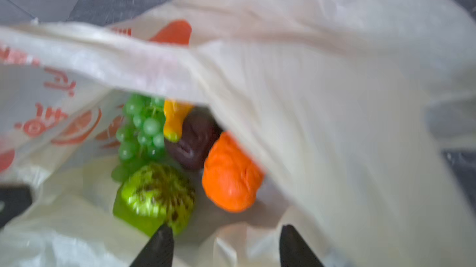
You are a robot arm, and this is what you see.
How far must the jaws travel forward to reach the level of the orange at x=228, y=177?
approx. 7.5 cm
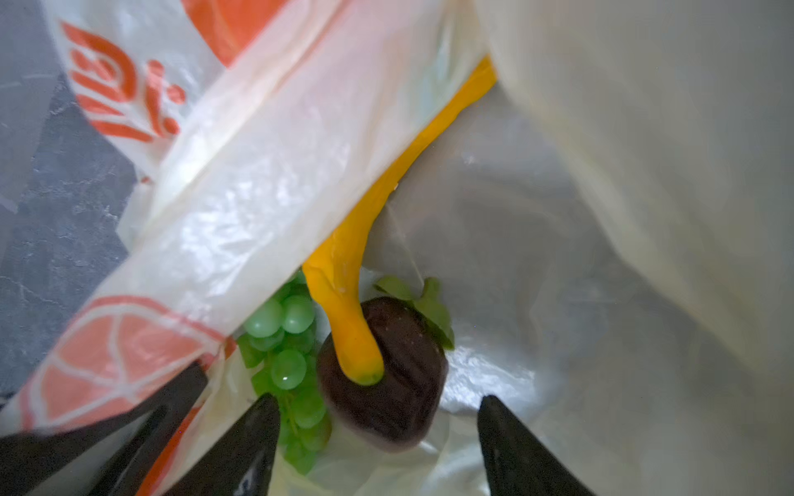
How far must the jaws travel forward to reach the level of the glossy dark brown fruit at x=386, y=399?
approx. 1.1 cm
